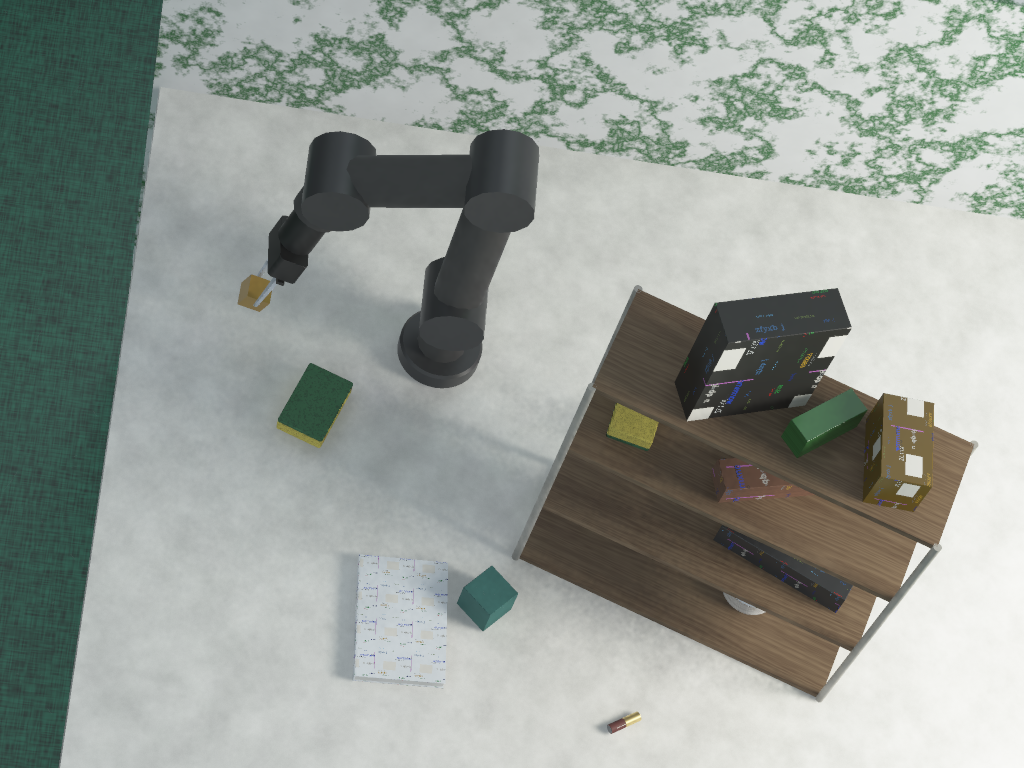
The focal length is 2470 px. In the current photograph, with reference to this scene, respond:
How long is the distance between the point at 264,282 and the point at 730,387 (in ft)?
2.756

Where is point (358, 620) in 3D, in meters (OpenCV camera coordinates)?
(-0.218, 0.336, 3.501)

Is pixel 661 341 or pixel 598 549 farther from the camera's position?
pixel 598 549

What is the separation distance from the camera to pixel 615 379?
3.201m

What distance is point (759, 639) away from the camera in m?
3.620

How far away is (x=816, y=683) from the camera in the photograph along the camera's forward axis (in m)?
3.602

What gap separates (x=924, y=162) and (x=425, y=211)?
0.815m

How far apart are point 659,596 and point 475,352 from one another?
18.36 inches

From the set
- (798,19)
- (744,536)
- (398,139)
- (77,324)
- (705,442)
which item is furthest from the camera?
(77,324)

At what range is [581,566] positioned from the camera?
362.2cm

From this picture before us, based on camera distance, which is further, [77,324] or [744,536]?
[77,324]

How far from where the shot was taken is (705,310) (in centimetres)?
390.3

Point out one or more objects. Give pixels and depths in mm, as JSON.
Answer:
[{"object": "block", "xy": [824, 423], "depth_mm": 3173}]

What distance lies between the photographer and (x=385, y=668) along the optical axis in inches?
136.70

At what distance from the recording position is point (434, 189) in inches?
132.92

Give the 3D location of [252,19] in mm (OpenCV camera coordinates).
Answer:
(-395, -555, 3755)

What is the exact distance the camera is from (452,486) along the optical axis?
3658mm

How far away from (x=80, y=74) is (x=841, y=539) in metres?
2.217
